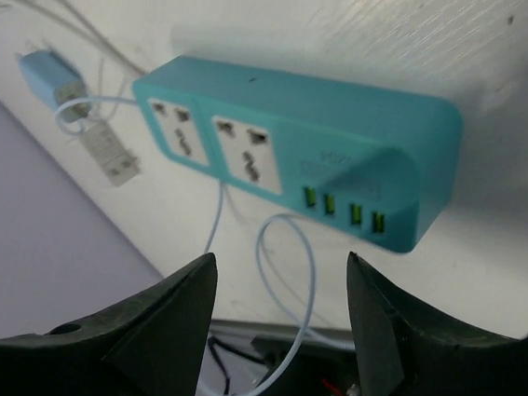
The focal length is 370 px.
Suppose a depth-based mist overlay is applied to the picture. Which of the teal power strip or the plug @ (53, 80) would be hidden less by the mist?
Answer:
the teal power strip
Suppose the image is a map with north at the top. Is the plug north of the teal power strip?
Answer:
yes
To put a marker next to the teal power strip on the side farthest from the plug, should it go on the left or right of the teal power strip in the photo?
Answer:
right
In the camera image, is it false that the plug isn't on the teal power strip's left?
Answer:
yes
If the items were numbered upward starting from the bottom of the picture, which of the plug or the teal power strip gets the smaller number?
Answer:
the teal power strip
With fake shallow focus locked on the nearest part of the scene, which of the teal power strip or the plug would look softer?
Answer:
the plug
